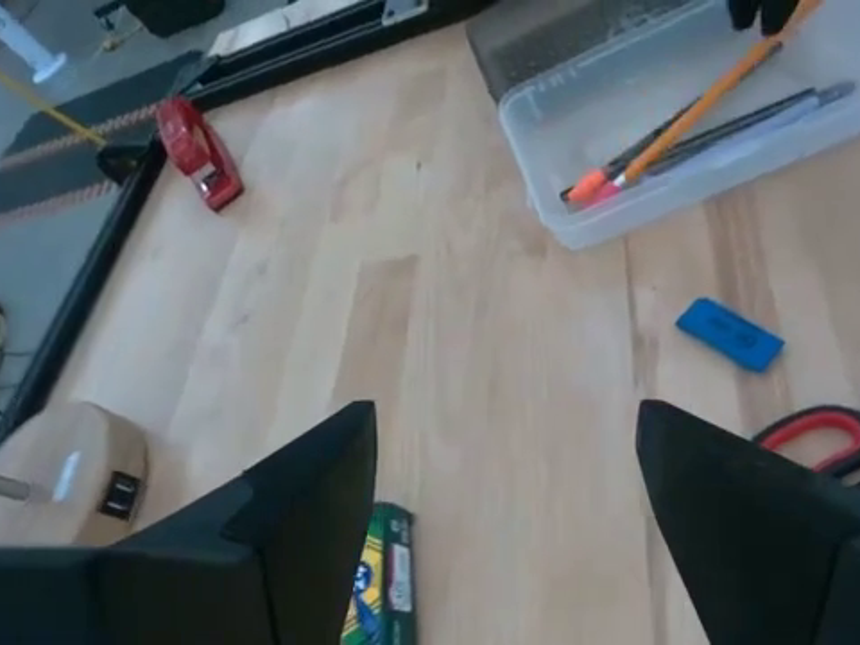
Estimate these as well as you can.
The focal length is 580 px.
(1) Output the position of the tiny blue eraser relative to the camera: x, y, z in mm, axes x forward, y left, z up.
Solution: (292, -128, 3)
